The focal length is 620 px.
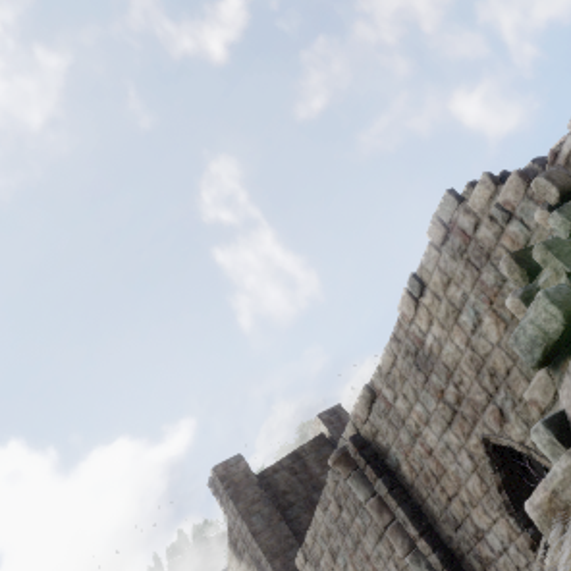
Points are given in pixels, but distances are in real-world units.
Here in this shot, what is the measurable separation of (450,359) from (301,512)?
15.3 metres

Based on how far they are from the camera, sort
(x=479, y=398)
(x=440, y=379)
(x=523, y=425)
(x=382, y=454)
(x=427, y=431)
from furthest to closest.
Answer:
(x=382, y=454) → (x=427, y=431) → (x=440, y=379) → (x=479, y=398) → (x=523, y=425)

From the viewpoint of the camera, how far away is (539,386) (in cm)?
1010

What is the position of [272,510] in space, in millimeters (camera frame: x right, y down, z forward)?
(-335, 8077, 24592)

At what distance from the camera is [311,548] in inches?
770

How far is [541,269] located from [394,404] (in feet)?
25.2

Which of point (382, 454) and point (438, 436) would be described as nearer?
point (438, 436)

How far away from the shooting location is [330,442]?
1076 inches

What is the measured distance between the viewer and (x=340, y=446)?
16.1 metres

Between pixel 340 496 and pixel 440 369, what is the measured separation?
6459 millimetres

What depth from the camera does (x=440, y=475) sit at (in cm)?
1326

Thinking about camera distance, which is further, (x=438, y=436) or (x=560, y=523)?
(x=438, y=436)

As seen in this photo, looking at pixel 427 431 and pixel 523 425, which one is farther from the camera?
pixel 427 431

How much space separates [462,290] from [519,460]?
3504mm

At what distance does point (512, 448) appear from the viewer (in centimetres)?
1171

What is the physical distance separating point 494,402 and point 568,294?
5.89m

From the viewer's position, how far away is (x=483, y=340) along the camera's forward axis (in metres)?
10.9

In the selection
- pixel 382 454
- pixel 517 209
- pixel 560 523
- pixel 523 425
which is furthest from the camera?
pixel 382 454

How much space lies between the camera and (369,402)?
14378 mm

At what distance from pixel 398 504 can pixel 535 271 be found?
29.8 ft

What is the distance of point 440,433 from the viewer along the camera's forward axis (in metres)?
12.8

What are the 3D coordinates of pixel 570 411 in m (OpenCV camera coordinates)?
(2.43, 1.03, 5.35)

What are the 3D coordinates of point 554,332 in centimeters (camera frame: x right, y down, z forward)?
(249, 40, 567)
